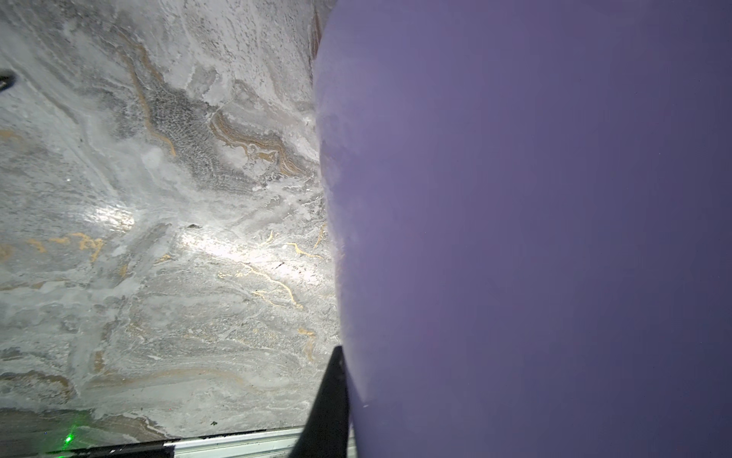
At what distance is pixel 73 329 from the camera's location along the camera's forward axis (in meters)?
0.195

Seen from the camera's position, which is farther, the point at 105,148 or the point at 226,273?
the point at 226,273

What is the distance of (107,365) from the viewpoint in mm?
220

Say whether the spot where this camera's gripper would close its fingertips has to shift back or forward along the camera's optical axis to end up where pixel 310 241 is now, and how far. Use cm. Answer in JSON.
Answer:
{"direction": "forward", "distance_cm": 16.5}

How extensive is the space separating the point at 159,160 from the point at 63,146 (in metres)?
0.045

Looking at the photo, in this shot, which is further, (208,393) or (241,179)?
(208,393)

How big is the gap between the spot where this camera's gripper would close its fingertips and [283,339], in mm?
237

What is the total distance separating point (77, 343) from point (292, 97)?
248 mm

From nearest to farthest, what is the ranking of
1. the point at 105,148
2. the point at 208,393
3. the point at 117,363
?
the point at 105,148 → the point at 117,363 → the point at 208,393

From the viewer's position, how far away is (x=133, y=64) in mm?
149

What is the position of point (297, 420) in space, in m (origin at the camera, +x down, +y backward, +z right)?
(0.275, -0.374, -0.093)

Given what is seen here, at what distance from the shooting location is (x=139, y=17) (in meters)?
0.142

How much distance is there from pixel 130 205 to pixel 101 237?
0.029m

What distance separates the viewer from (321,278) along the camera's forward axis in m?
0.287

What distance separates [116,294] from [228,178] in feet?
0.400

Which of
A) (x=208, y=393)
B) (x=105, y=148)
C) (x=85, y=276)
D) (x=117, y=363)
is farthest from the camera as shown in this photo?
(x=208, y=393)

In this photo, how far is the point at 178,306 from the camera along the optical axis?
0.226 m

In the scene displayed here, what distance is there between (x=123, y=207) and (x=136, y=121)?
0.188 feet

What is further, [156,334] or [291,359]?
[291,359]

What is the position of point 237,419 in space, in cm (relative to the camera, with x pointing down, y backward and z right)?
(23.3, -31.8, -15.4)

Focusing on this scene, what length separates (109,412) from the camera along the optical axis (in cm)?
24.0

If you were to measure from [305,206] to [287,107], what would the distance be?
0.082 metres

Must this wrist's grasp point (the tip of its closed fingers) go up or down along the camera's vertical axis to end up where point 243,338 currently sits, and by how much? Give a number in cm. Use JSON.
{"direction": "down", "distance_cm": 6.8}

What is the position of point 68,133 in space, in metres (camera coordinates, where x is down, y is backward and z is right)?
(-0.046, -0.149, -0.171)

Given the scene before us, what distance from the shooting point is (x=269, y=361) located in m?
0.302

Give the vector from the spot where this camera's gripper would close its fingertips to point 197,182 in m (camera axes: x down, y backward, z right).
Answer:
(-0.075, -0.095, -0.122)

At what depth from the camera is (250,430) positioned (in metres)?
0.336
